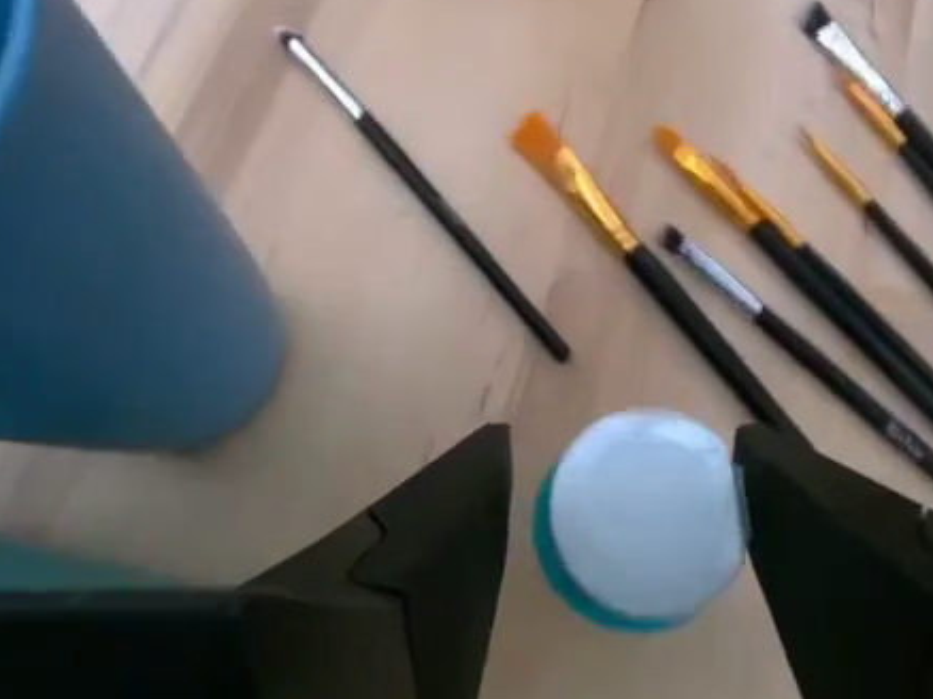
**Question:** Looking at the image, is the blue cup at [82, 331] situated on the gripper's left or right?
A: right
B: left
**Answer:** B

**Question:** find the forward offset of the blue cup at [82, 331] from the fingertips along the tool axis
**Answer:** 0.9 centimeters

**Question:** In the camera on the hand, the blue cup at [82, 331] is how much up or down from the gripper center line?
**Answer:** Up 1.8 centimeters

